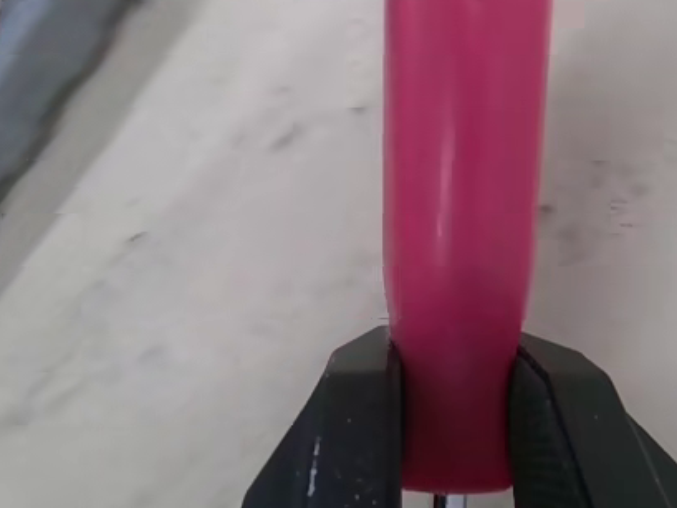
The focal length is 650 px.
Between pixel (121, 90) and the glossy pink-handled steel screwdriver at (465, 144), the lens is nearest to the glossy pink-handled steel screwdriver at (465, 144).
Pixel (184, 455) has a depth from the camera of 14.5 centimetres.
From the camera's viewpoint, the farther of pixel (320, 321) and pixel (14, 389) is pixel (14, 389).
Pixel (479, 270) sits 8.2 centimetres from the camera.
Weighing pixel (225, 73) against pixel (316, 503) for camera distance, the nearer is pixel (316, 503).
